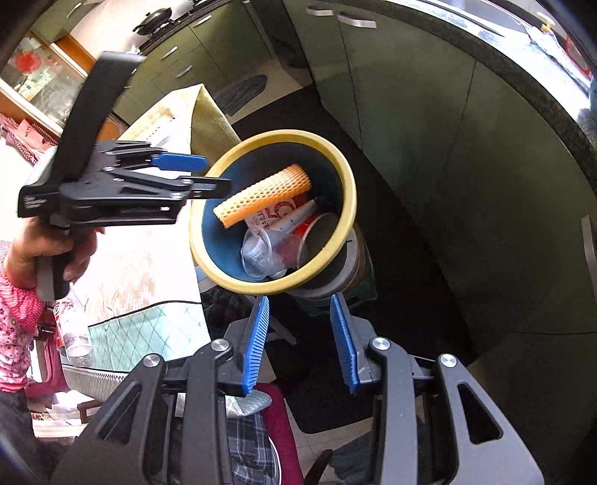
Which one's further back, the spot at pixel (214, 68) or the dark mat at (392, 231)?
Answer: spot at pixel (214, 68)
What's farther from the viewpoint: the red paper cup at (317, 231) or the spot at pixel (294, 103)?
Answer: spot at pixel (294, 103)
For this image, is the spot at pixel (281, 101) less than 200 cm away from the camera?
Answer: yes
